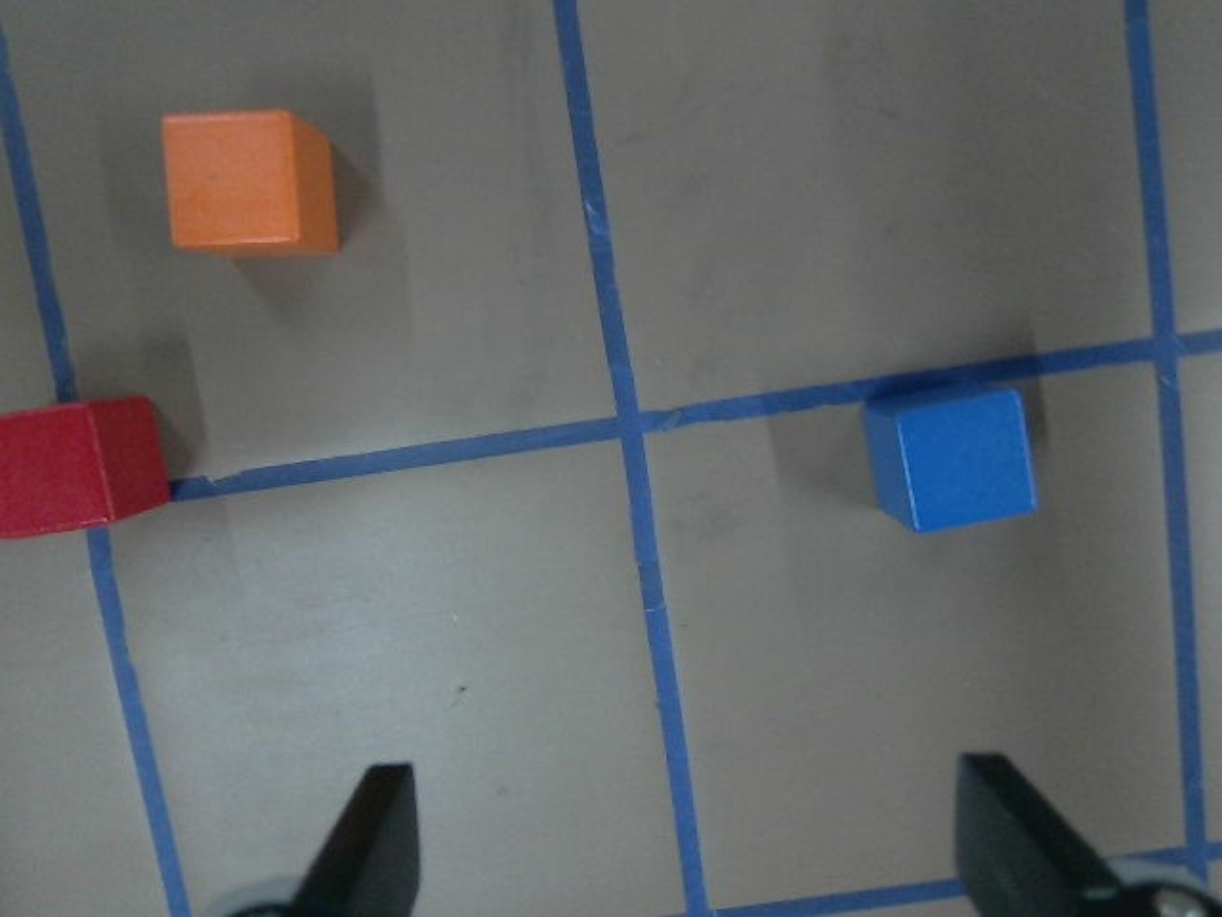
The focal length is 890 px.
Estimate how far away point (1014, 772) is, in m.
0.136
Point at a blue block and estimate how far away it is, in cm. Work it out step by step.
Pixel: (948, 447)
Edge pixels: (874, 470), (1028, 444)
Size in the image = sqrt((1028 - 874)^2 + (470 - 444)^2) = 156 px
Real size: about 6.3 cm
Depth = focal length * real size / size in the image = 890 * 6.3 / 156 = 35.9 cm
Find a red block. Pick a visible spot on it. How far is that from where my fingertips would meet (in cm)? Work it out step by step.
Where the fingertips would meet: pixel (680, 778), depth: about 16.0 cm
Red block: pixel (83, 463), depth: about 34.9 cm
Ahead = object depth - fingertip depth = 34.9 - 16.0 = 18.9 cm
Right of the fingertips: about -22.1 cm
Down from the fingertips: about -5.6 cm
Distance = sqrt(ahead^2 + right^2 + down^2) = sqrt(18.9^2 + (-22.1)^2 + (-5.6)^2) = 29.6 cm
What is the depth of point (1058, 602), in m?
0.405
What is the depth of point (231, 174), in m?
0.334
